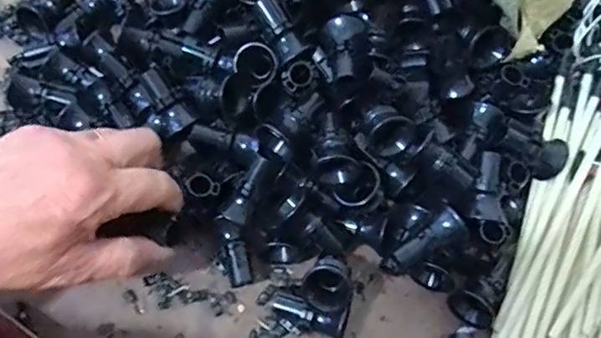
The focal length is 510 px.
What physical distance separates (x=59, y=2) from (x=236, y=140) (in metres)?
0.206

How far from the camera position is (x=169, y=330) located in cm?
32.1

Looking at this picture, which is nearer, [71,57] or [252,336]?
[252,336]

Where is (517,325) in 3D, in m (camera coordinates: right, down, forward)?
(0.135, 0.097, 0.317)

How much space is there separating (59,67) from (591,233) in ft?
1.258

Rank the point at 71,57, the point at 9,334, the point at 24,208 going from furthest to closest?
the point at 71,57
the point at 9,334
the point at 24,208

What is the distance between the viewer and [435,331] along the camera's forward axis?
1.077ft

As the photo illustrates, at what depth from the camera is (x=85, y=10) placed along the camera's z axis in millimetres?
417

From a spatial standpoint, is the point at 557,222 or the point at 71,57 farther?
the point at 71,57

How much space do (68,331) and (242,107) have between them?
18.3cm

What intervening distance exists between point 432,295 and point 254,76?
0.197 m

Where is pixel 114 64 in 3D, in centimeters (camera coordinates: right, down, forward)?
(-13.3, -7.5, 36.5)

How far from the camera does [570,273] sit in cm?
32.1

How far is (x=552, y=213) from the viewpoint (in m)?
0.337

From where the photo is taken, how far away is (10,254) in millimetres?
237

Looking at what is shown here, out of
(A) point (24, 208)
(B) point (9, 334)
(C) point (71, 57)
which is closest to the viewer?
(A) point (24, 208)

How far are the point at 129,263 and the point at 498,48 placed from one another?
28.2 cm

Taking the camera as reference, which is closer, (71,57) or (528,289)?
(528,289)

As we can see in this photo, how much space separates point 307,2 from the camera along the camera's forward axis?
1.152 feet

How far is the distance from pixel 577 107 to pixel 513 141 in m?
0.070

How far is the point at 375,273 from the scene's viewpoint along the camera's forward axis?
0.351m

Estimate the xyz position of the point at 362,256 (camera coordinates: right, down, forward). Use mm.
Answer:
(43, 61, 356)

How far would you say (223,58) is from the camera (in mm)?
368
